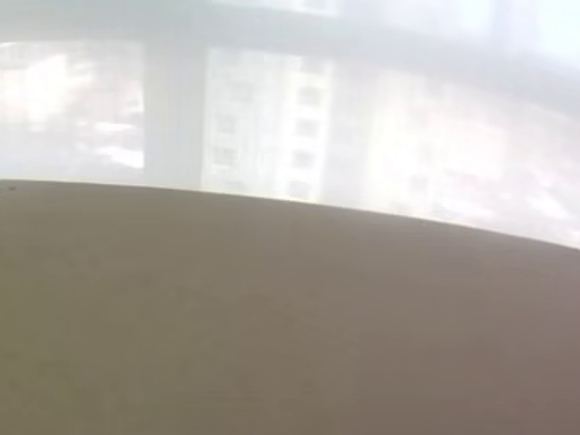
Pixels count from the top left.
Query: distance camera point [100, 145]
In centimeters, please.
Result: Close to 74.2 centimeters.
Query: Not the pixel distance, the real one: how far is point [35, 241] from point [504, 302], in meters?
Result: Approximately 0.405 meters.
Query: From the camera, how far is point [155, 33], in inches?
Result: About 27.4 inches from the camera.
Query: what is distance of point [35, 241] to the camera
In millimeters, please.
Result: I'd estimate 424 millimeters.
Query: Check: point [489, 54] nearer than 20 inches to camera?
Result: No
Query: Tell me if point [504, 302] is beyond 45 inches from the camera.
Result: No
